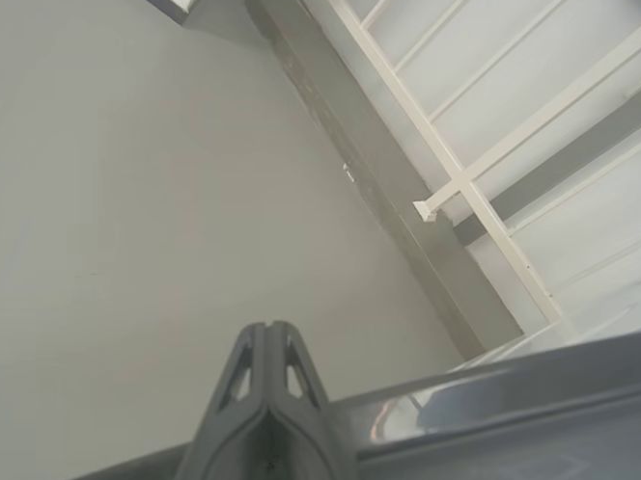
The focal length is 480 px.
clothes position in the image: not in the image
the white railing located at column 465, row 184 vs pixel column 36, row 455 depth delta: 579 mm
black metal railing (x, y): not in view
